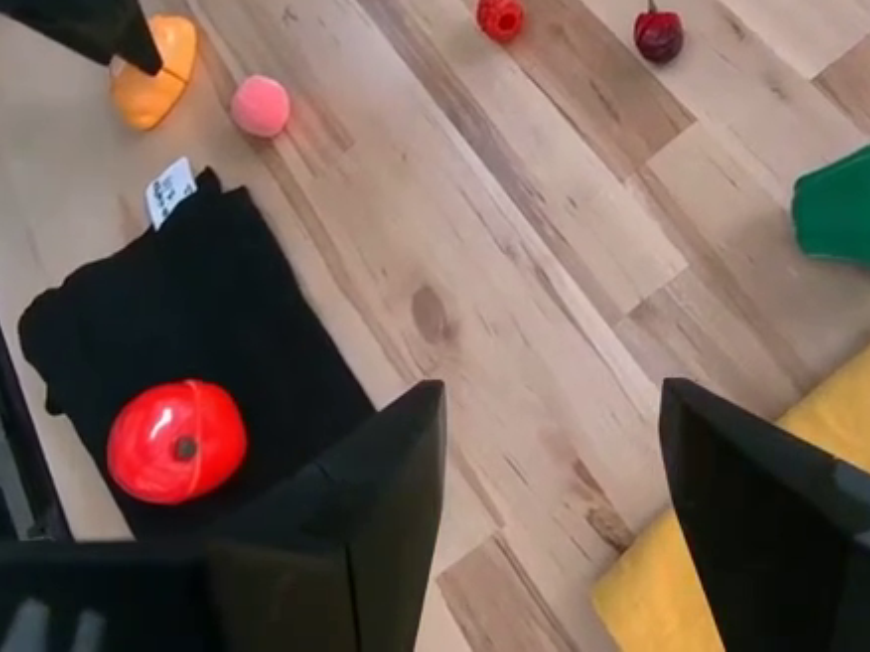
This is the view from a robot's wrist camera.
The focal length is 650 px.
> Suppose I flip the picture like a mirror. Where does the dark cherry located at <658, 32> land relative to the red berry: left or right?
Left.
> Which answer, left or right, is the mistaken side of the gripper where the dark cherry located at <658, 32> sits in the camera view?
Left.
